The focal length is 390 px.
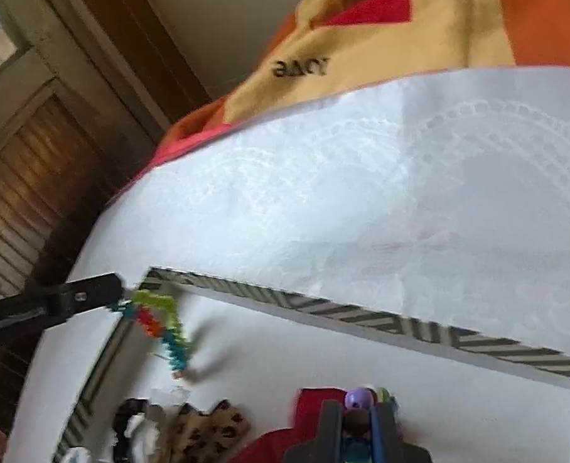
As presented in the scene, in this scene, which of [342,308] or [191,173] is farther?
[191,173]

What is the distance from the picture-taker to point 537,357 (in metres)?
0.139

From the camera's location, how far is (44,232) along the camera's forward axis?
0.526 meters

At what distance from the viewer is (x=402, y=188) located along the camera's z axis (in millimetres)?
239

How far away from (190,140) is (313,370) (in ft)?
0.880

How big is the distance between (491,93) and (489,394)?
0.194 m

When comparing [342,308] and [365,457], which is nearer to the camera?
[365,457]

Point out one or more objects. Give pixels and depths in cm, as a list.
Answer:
- leopard-print bow [208, 428]: 20.6 cm

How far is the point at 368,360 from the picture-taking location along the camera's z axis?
20.7 centimetres

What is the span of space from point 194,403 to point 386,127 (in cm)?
23.4

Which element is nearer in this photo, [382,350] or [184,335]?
[382,350]

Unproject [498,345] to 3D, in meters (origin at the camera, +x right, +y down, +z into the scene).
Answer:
(0.097, 0.050, 0.150)

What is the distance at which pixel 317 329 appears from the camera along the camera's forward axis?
23.8 cm

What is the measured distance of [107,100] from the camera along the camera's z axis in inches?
24.34

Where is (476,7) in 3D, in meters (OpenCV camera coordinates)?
(0.151, -0.208, 0.266)

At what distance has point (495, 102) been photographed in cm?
22.1

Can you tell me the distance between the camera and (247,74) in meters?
0.695

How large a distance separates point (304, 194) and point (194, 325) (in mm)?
132
